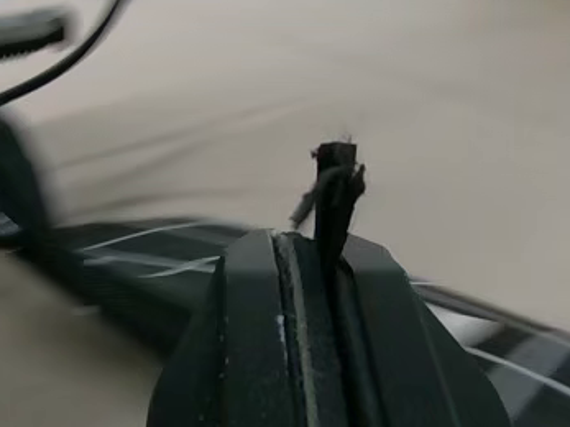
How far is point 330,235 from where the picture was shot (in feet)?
0.265

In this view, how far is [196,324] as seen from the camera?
0.073 m

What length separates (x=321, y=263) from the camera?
80mm

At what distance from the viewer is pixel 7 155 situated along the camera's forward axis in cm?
17.8

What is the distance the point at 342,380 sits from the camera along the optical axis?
2.62 inches

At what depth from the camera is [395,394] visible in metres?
0.063
